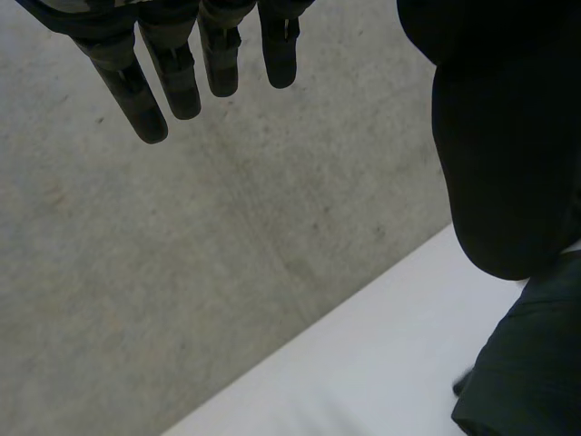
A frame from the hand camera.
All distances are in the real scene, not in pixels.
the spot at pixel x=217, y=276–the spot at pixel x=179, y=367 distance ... 6.3 in.
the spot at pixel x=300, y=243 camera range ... 26.1 in.
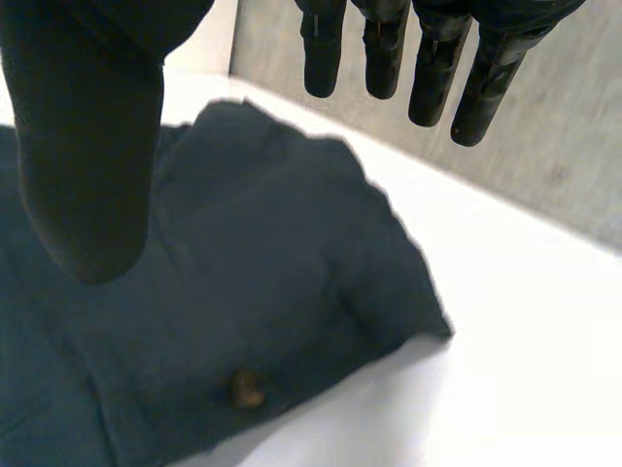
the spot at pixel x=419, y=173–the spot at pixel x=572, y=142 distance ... 9.1 in.
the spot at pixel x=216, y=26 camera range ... 35.0 in.
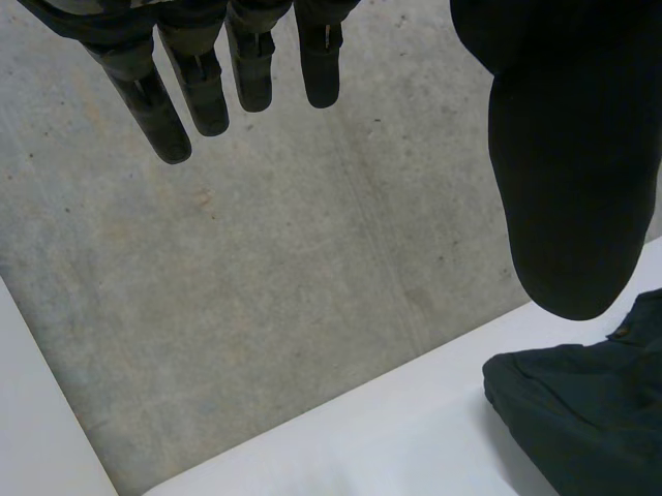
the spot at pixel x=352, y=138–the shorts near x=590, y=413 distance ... 20.3 in.
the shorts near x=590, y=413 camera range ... 16.3 in.
